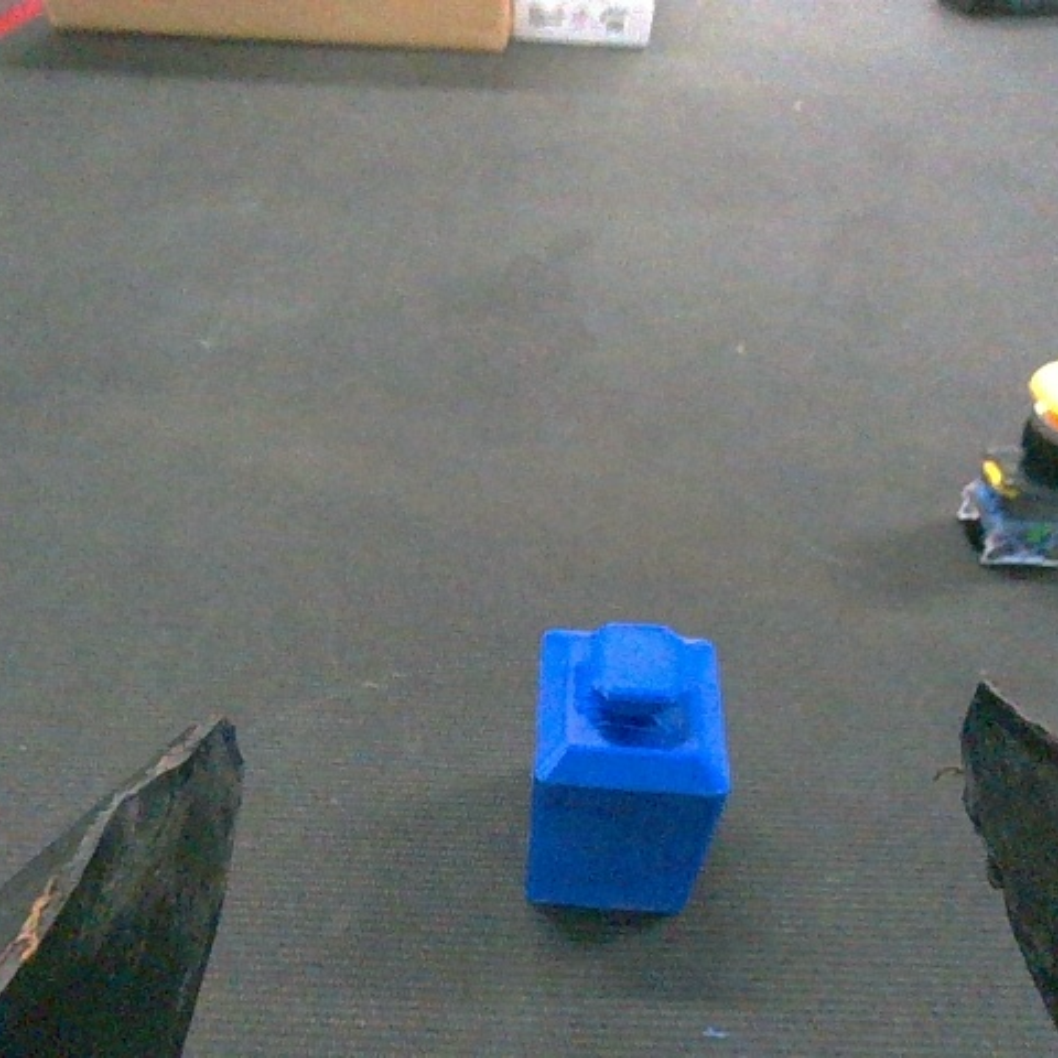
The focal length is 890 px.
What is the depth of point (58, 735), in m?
0.288
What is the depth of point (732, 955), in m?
0.243
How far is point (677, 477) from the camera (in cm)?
39.1
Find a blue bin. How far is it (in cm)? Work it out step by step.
Pixel: (629, 792)
Edges: (535, 762), (731, 773)
Size in pixels = √((731 - 535)² + (773 - 762)²) = 196 px
Physical size ≈ 4.5 cm
Depth = focal length · physical size / size in pixels = 890 · 4.5 / 196 = 20.4 cm
